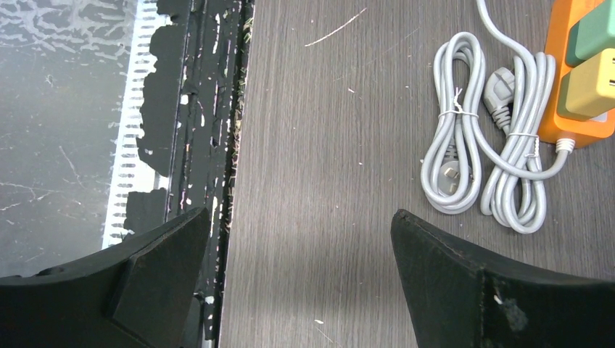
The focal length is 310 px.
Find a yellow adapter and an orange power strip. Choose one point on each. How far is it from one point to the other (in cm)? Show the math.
Yellow adapter: pixel (586, 101), depth: about 24.2 cm
Orange power strip: pixel (590, 130), depth: about 26.7 cm
Difference in the image plane: about 3.3 cm
Depth difference = 26.7 - 24.2 = 2.5 cm
Distance = sqrt(difference in the image plane^2 + depth difference^2) = sqrt(3.3^2 + 2.5^2) = 4.1 cm
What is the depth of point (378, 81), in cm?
32.9
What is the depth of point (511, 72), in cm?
28.4
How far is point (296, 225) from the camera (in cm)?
31.3
